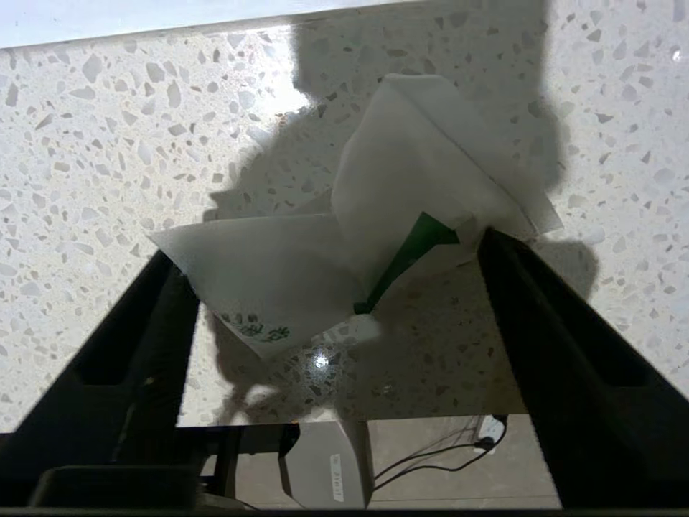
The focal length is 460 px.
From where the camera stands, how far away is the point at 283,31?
0.389 feet

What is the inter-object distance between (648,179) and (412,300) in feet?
0.240

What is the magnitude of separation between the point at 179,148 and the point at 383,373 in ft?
0.313

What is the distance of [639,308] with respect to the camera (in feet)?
0.481

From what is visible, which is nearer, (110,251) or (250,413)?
(110,251)

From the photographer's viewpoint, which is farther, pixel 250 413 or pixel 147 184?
pixel 250 413

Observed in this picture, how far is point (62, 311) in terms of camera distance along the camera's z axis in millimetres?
146

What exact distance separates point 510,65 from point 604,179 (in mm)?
42

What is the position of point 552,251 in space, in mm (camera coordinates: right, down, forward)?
(61, -2, 140)

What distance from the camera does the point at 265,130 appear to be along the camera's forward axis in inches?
5.00

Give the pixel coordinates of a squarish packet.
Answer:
[354,236]

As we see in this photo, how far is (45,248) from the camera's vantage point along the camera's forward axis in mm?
139

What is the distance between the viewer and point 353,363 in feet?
0.503

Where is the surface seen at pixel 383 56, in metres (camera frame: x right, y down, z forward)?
(0.010, -0.053, 0.121)

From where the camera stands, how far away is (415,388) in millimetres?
156

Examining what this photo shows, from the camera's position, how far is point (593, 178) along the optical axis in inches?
5.21

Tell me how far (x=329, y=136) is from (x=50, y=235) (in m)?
0.092
